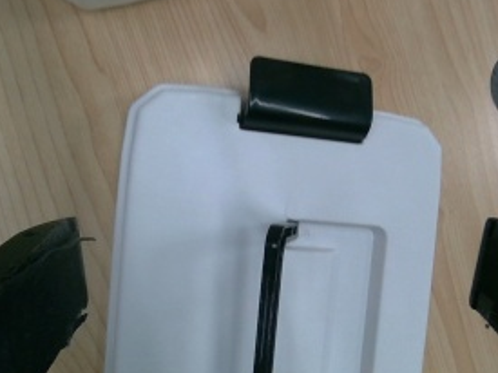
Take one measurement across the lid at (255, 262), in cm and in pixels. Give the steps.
Actual size ≈ 17.9 cm
Opposite edges: (112, 252), (432, 276)
Size in the image = √((432 - 112)² + (276 - 252)²) = 321 px
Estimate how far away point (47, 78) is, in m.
0.206
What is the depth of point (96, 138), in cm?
21.2
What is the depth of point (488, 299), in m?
0.085
